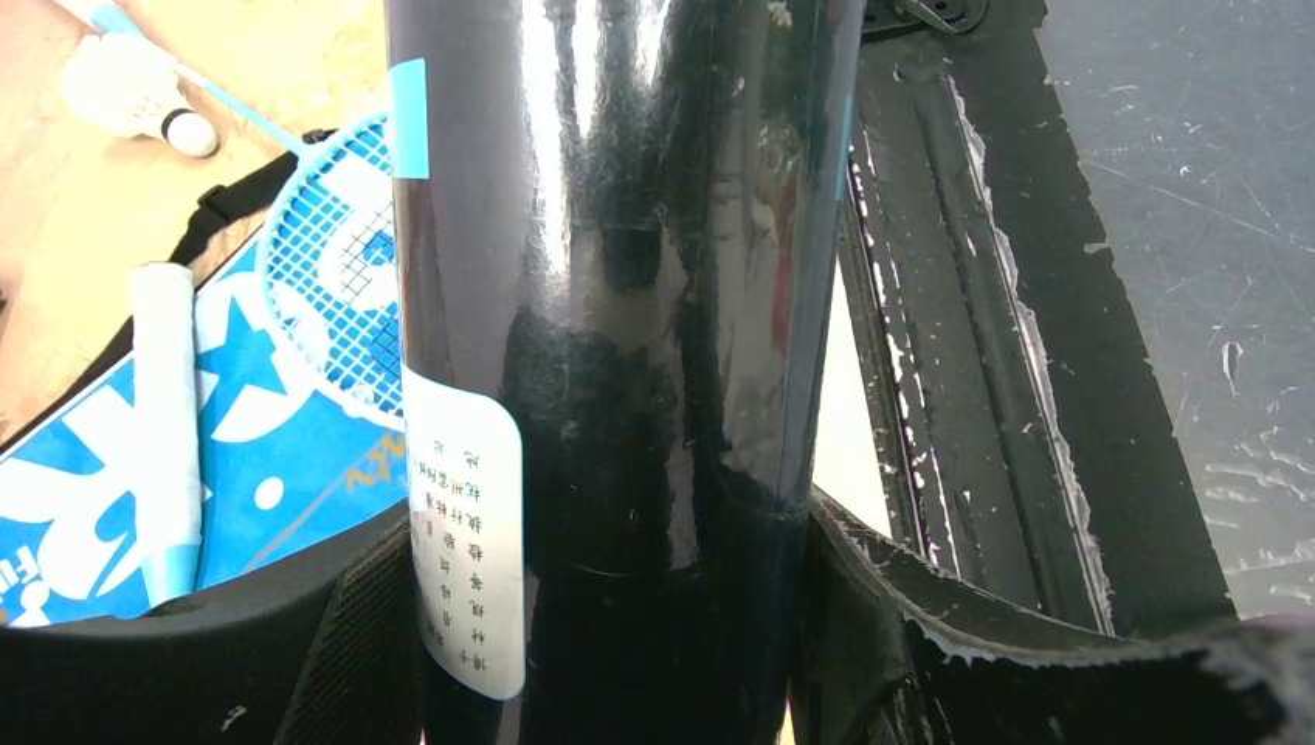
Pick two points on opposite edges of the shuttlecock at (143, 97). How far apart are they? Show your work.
True size: about 5.9 cm
Opposite edges: (128, 138), (161, 54)
Size in the image = sqrt((161 - 128)^2 + (138 - 54)^2) = 90 px
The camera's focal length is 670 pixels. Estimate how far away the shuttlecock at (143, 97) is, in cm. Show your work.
Depth = focal length * true size / size in the image = 670 * 5.9 / 90 = 43.9 cm
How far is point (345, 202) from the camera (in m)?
0.392
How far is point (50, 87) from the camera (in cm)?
50.0
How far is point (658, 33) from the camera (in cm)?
6.8
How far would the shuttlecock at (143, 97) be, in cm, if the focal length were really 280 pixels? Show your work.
Depth = focal length * true size / size in the image = 280 * 5.9 / 90 = 18.4 cm
